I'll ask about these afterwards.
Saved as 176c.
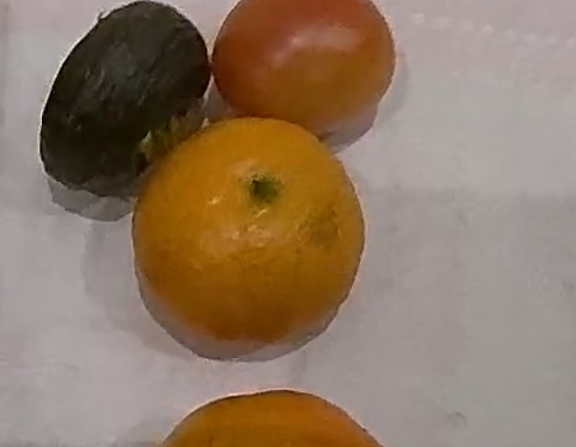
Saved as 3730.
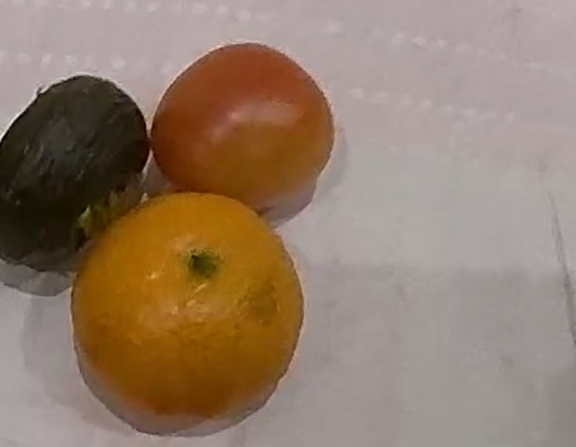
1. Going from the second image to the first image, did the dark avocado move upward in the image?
yes
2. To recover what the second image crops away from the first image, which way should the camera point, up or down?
down
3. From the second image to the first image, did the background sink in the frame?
no
